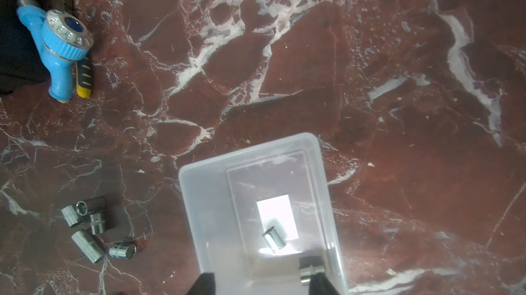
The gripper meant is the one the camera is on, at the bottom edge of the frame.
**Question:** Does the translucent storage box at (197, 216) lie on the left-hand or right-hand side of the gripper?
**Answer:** left

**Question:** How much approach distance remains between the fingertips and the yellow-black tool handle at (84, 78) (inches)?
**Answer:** 8.0 inches

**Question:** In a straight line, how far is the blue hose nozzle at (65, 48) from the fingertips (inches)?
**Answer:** 11.6 inches

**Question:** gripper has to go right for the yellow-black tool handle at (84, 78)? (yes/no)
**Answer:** no

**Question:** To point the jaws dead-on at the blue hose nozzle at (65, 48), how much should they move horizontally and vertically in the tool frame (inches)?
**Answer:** 8.3 inches to the left; 4.0 inches up

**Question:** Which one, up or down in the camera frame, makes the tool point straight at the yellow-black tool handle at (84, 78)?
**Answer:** up

